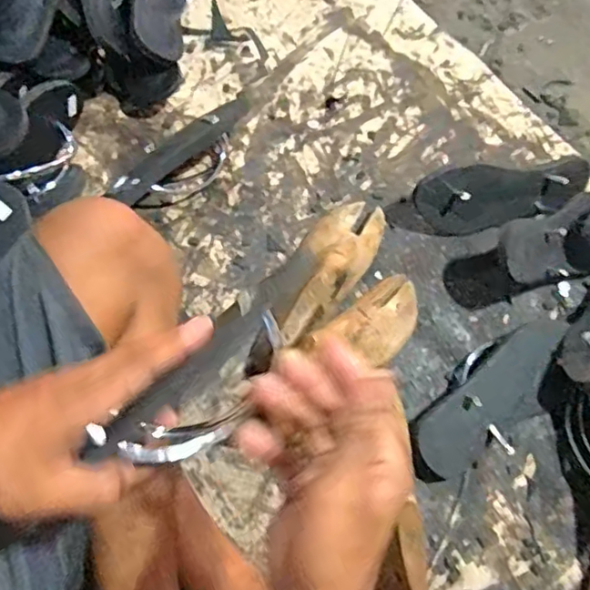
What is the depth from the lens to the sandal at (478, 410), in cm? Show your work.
Opposite edges: (412, 450), (567, 328)
Physical span across the view ≈ 21.8 cm
Apparent span = √((567 − 412)² + (450 − 328)²) = 197 px
Focal length ≈ 600 px
Depth = focal length × physical span / apparent span = 600 × 21.8 / 197 = 66.4 cm
